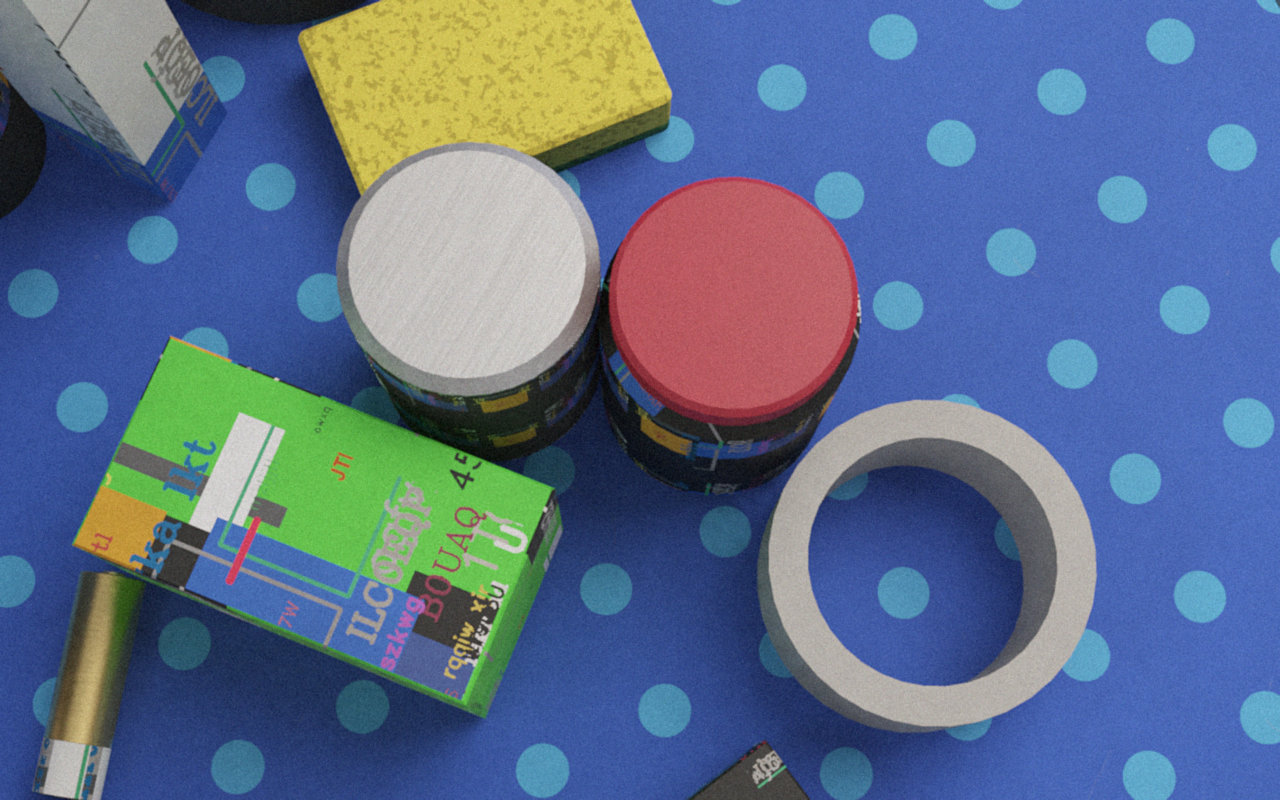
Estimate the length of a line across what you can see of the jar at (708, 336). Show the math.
Actual size ≈ 7.3 cm
Edges: (600, 336), (858, 336)
Size in the image = 858 - 600 = 258 px
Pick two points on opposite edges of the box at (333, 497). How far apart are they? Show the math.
Actual size ≈ 6.7 cm
Edges: (278, 633), (367, 414)
Size in the image = √((367 - 278)² + (633 - 414)²) = 236 px
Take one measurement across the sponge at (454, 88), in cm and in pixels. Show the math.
Actual size ≈ 11.1 cm
Edges: (324, 103), (659, 65)
Size in the image = √((659 - 324)² + (103 - 65)²) = 337 px
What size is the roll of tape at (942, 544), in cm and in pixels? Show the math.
Actual size ≈ 10.4 cm
Edges: (848, 717), (1009, 422)
Size in the image = √((1009 - 848)² + (717 - 422)²) = 336 px
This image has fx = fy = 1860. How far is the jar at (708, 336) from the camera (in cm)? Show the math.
Distance = focal length · actual size / size in the image = 1860 · 7.3 / 258 = 52.6 cm
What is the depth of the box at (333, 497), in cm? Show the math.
Distance = focal length · actual size / size in the image = 1860 · 6.7 / 236 = 52.8 cm
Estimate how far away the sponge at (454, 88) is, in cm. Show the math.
Distance = focal length · actual size / size in the image = 1860 · 11.1 / 337 = 61.3 cm
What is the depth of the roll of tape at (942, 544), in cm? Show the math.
Distance = focal length · actual size / size in the image = 1860 · 10.4 / 336 = 57.6 cm
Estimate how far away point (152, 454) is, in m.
0.533
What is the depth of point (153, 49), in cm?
56.1
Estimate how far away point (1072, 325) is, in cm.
63.0
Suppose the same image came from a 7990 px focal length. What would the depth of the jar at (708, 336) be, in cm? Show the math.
Distance = focal length · actual size / size in the image = 7990 · 7.3 / 258 = 226.1 cm
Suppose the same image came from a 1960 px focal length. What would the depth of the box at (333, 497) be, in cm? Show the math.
Distance = focal length · actual size / size in the image = 1960 · 6.7 / 236 = 55.6 cm
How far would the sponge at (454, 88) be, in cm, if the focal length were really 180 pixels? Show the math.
Distance = focal length · actual size / size in the image = 180 · 11.1 / 337 = 5.9 cm
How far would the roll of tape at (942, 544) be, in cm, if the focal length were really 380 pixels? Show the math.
Distance = focal length · actual size / size in the image = 380 · 10.4 / 336 = 11.8 cm
